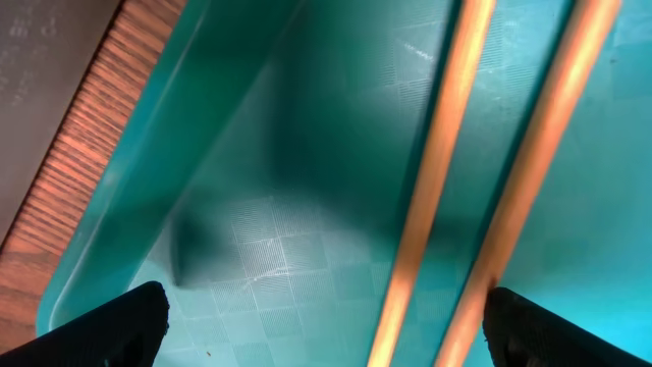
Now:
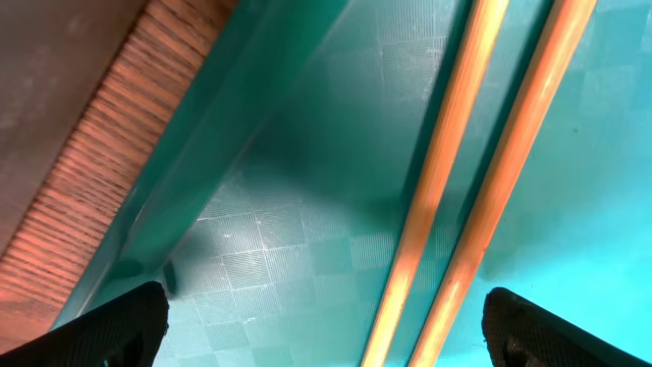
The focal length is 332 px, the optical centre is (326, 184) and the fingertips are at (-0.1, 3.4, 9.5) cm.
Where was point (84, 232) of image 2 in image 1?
[94, 181]
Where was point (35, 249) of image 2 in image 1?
[50, 198]
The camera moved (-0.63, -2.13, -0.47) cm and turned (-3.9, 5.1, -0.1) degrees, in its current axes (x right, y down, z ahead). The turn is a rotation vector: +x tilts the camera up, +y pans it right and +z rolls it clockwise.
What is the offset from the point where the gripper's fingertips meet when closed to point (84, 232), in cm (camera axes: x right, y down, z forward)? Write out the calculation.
In image 1: (94, 181)
Lens distortion: small
With the camera's turn undone = (94, 181) rotated by (3.9, -5.1, 0.1) degrees = (46, 157)
Parallax in y = 157 - 232 = -75 px
Pixels from centre = 157 - 184 = -27 px
Depth = (focal length · move down - pixels from centre · move ahead) / parallax = (332 · (-2.13) - (-27) · (-0.47)) / (-75) = (-707.16 - 12.69) / (-75) = -719.85 / (-75) = 9.6 cm
Right of the camera = (x - centre x) · depth / focal length = (84 - 326) · 9.6 / 332 = -7.0 cm
Down from the camera = (y - centre y) · depth / focal length = (232 - 184) · 9.6 / 332 = 1.4 cm
Offset = (right, down, depth) - fingertips = (-7.0, 1.4, 9.6) - (-0.1, 3.4, 9.5) = (-6.9, -2.0, 0.1) cm
Between the fingers? no
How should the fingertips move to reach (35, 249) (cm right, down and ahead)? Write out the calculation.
In image 1: (50, 198)
Lens distortion: small
With the camera's turn undone = (50, 198) rotated by (3.9, -5.1, 0.1) degrees = (-4, 175)
Parallax in y = 175 - 249 = -74 px
Pixels from centre = 175 - 184 = -9 px
Depth = (focal length · move down - pixels from centre · move ahead) / parallax = (332 · (-2.13) - (-9) · (-0.47)) / (-74) = (-707.16 - 4.23) / (-74) = -711.39 / (-74) = 9.6 cm
Right of the camera ≈ -8.6 cm
Down from the camera ≈ 1.9 cm
Offset = (right, down, depth) - fingertips = (-8.6, 1.9, 9.6) - (-0.1, 3.4, 9.5) = (-8.5, -1.5, 0.1) cm
Between the fingers? no
